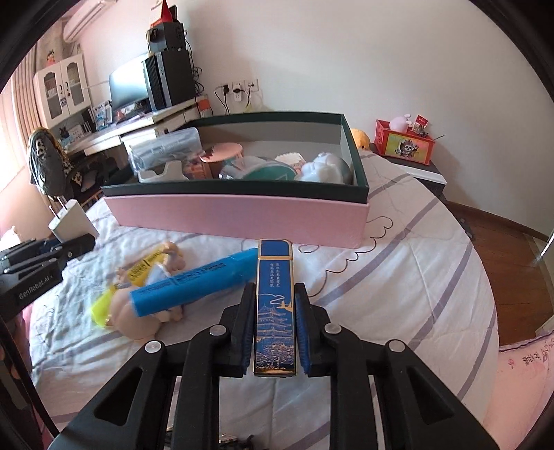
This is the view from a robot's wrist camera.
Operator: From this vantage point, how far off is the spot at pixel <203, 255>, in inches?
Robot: 7.1 in
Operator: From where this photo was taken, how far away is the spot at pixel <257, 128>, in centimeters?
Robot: 33.5 cm
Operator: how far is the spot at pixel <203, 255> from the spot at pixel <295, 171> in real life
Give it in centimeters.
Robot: 11.2 cm
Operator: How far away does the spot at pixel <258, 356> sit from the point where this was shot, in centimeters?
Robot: 8.1 cm
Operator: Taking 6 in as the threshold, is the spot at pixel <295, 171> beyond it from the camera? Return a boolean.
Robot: True
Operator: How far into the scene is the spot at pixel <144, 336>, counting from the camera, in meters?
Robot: 0.114 m
